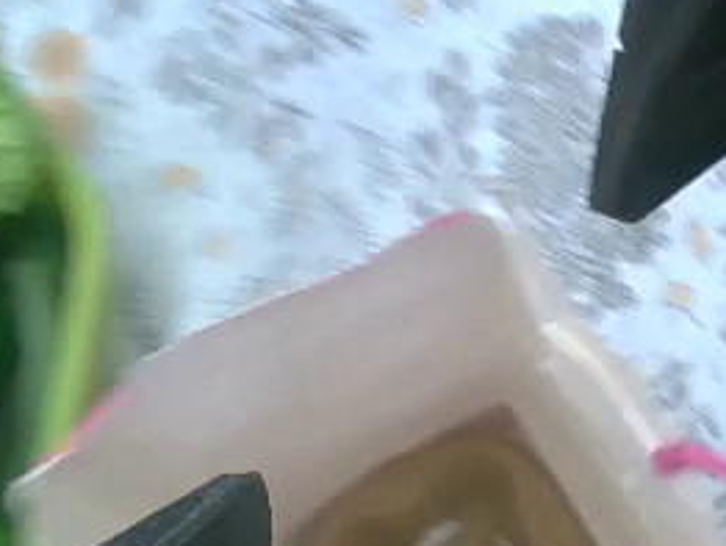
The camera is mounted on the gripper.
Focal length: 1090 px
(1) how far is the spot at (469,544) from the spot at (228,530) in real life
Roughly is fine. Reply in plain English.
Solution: Approximately 32 cm.
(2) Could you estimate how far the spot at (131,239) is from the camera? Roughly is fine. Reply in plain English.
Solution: Approximately 54 cm.
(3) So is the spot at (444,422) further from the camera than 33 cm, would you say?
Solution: Yes
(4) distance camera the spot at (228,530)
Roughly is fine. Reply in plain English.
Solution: Approximately 13 cm.
